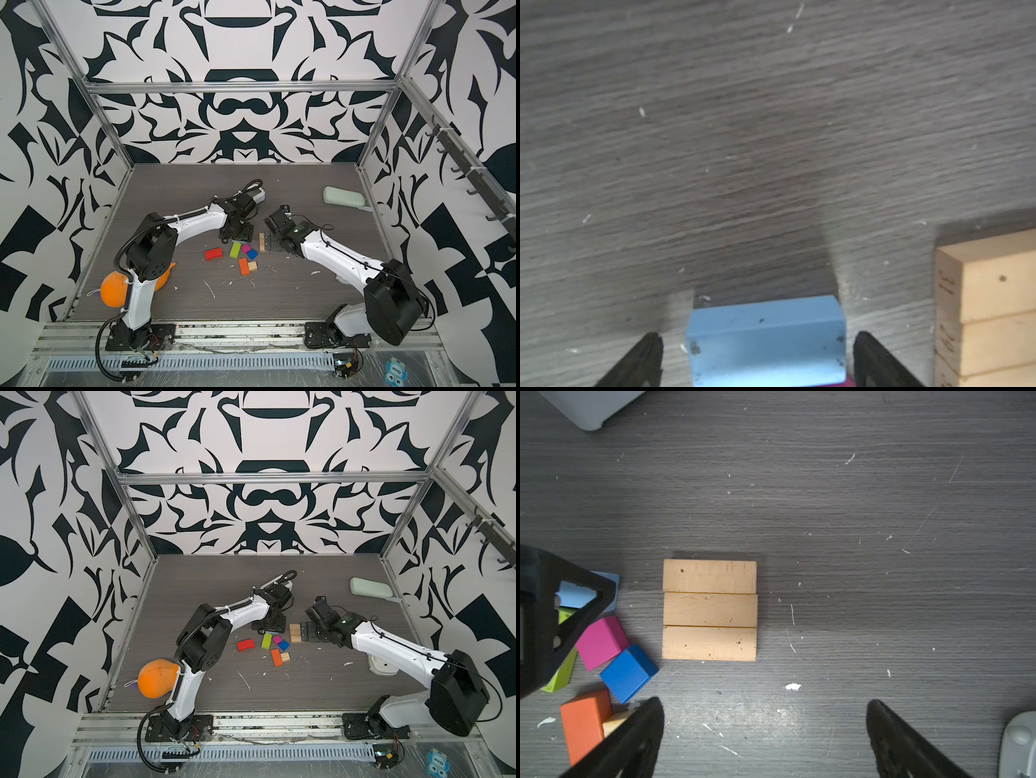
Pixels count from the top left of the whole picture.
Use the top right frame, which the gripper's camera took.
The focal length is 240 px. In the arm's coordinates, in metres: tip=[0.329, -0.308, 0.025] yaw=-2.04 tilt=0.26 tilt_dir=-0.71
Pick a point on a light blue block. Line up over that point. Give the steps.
Light blue block: at (765, 344)
Going straight down, the gripper lands at: (752, 349)
Error right in the image ≈ 0.004 m
Error up in the image ≈ 0.004 m
Image right, in the arm's axes = (cos(yaw), sin(yaw)) = (cos(-2.04), sin(-2.04)) = (-0.452, -0.892)
Image up, in the arm's axes = (-sin(yaw), cos(yaw)) = (0.892, -0.452)
Move = error right × image right + error up × image up = 0.004 × (-0.452, -0.892) + 0.004 × (0.892, -0.452) = (0.002, -0.005) m
New position = tip + move = (0.329, -0.308) + (0.002, -0.005) = (0.331, -0.313) m
Length of the move = √(0.002² + (-0.005)²) = 0.005 m
Already lined up (within 0.02 m)? 0.005 < 0.02, so yes
